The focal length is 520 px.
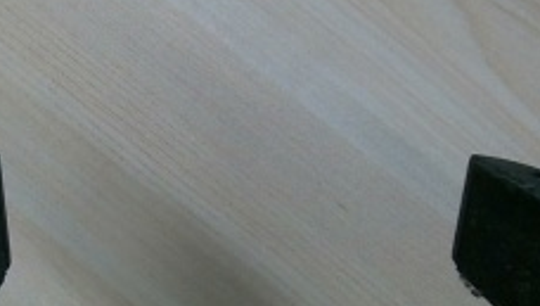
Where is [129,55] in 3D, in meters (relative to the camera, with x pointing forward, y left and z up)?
(0.159, 0.045, 0.031)

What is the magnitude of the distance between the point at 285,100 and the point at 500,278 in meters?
0.091

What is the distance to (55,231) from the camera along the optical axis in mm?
145

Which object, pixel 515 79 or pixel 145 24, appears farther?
pixel 515 79

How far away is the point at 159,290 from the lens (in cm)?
14.9

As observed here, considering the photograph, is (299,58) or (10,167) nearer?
(10,167)

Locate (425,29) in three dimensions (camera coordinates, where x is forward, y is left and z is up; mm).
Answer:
(183, -51, 42)

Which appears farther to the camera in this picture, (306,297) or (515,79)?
(515,79)

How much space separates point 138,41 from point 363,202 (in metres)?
0.087

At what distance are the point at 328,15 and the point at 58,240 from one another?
11.3cm

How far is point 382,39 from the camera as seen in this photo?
179 mm

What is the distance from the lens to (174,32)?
0.164 meters

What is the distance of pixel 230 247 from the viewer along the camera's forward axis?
156mm

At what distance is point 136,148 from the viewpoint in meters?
0.155

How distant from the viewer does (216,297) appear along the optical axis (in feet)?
0.499

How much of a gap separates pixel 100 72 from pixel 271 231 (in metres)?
0.073

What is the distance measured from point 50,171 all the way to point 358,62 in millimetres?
105

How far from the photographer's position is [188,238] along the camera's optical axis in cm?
15.3

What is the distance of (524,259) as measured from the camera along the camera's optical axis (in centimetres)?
8.6

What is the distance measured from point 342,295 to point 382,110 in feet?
0.197

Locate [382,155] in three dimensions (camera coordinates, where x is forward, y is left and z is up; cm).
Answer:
(17.1, -3.5, -0.1)
